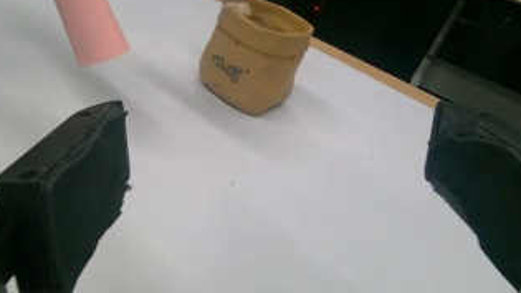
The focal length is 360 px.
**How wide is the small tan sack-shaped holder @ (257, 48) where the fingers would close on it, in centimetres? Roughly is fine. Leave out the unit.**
7

